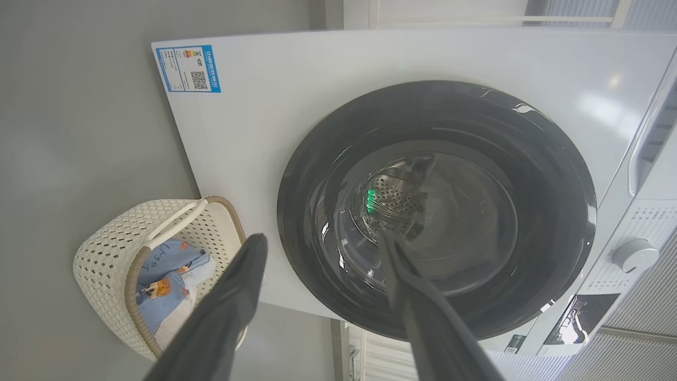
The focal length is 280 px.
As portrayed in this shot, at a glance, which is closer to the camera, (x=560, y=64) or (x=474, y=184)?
(x=560, y=64)

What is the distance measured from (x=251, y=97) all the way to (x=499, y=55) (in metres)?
0.325

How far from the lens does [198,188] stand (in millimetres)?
536

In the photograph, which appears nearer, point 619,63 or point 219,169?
point 619,63

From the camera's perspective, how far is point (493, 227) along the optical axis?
0.447m

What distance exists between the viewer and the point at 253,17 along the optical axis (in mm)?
687

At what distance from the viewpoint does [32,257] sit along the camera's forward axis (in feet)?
1.001

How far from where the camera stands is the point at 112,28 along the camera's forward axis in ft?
1.202

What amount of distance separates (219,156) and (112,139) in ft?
0.498

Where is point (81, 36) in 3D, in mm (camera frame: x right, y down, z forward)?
(-324, -196, 330)

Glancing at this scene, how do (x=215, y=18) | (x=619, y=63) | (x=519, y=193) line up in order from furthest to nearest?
1. (x=215, y=18)
2. (x=519, y=193)
3. (x=619, y=63)

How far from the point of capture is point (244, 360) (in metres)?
0.834

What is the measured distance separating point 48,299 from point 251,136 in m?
0.337

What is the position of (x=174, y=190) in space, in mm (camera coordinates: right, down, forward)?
(-303, 0, 510)

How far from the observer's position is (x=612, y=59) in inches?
11.57

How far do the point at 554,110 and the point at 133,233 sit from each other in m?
0.548

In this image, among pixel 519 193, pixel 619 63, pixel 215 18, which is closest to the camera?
pixel 619 63

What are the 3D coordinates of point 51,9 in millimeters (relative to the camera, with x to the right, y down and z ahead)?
(-332, -210, 293)

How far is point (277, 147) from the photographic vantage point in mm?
442

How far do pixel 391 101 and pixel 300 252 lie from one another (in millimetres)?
297

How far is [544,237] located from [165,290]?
526 millimetres

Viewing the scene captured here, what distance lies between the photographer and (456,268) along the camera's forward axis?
0.507m

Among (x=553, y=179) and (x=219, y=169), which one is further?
(x=219, y=169)
